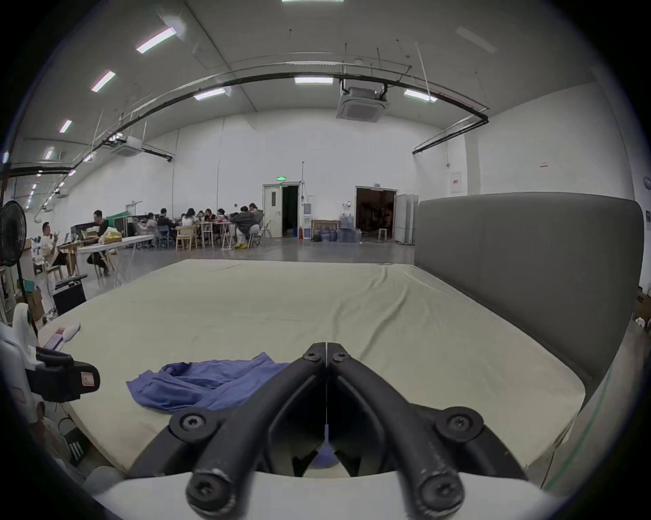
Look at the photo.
Determine whether the point at column 382, row 145 or the point at column 254, row 237 is closer to the camera. Answer in JSON. Answer: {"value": "point at column 254, row 237"}
How far is the point at column 246, row 204 beyond the point at column 479, row 310 as seen from the camera, in centimetres? A rough figure will do. Answer in JSON. Answer: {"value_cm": 613}
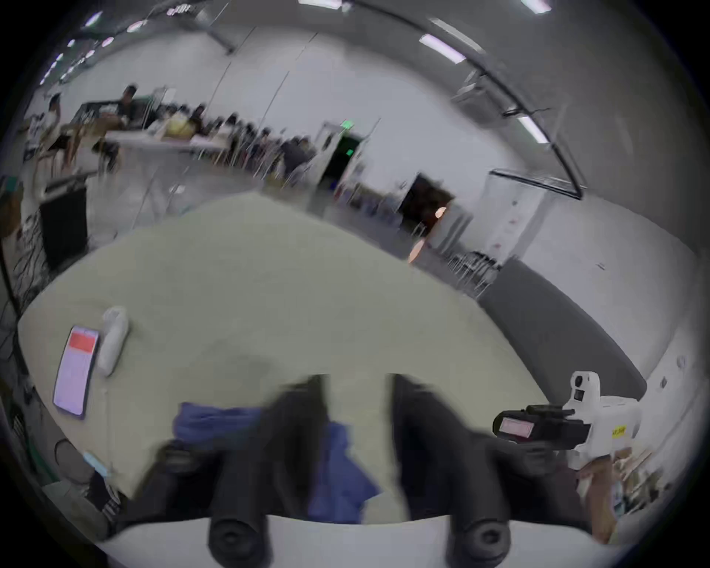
Determine whether the point at column 537, row 287 or the point at column 336, row 206 is closer to the camera. Answer in JSON. Answer: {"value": "point at column 537, row 287"}
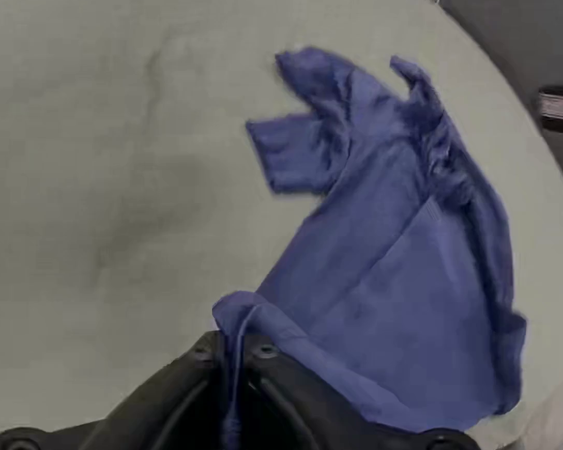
Determine whether the point at column 217, row 305 or the point at column 318, row 147 is closer to the camera. Answer in JSON. Answer: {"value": "point at column 217, row 305"}
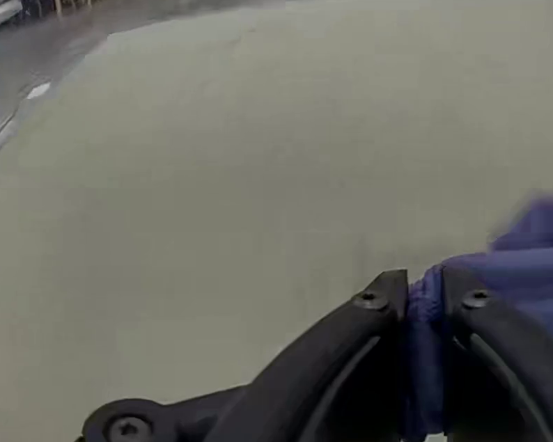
Determine whether the point at column 150, row 124 or the point at column 278, row 231 is closer to the camera. Answer in JSON. Answer: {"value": "point at column 278, row 231"}
